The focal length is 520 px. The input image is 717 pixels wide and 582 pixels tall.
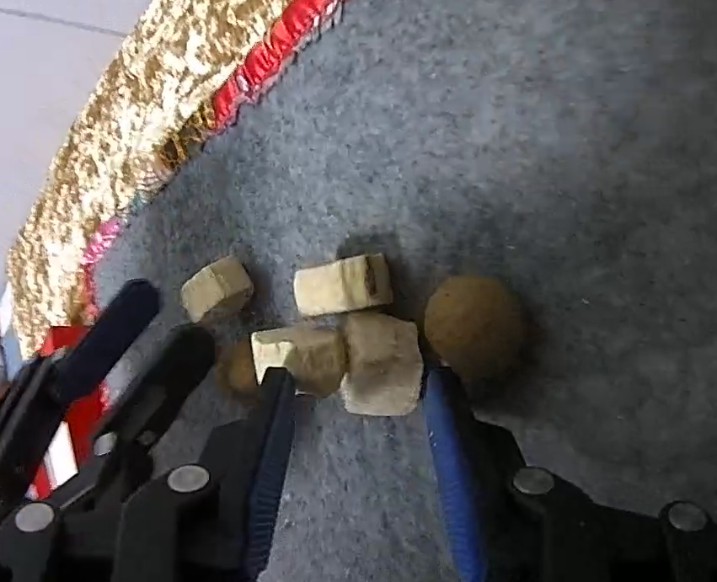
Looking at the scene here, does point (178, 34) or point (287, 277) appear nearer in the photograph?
point (287, 277)

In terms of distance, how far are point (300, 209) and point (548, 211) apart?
82 millimetres

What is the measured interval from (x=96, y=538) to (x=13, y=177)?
0.465 metres

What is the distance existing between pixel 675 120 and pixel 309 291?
99 millimetres

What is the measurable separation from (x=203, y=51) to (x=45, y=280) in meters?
0.319

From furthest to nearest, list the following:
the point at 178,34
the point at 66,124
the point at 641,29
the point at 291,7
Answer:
the point at 66,124 > the point at 178,34 > the point at 291,7 > the point at 641,29

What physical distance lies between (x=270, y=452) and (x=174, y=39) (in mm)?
218

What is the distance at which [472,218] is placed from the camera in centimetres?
11.8

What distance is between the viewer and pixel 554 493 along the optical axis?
0.076m

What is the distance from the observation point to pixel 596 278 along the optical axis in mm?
100

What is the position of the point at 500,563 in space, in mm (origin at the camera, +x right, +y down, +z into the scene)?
(21, 40, 67)

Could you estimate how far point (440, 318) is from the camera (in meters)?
0.112

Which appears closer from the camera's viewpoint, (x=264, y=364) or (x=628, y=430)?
(x=628, y=430)

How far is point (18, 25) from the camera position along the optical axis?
0.804 ft

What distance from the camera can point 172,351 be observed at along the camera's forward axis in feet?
0.503

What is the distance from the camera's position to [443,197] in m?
0.123

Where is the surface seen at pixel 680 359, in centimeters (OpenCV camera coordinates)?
(6.3, 1.4, 8.8)

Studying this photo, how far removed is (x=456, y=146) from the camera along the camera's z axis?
0.118m

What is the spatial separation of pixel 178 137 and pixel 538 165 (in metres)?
0.153

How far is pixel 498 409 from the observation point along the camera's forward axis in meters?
0.119

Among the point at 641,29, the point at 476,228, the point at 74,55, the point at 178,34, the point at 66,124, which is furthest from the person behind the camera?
the point at 66,124

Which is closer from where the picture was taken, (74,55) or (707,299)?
(707,299)

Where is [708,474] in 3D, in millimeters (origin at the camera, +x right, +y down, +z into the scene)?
(70, 38, 83)
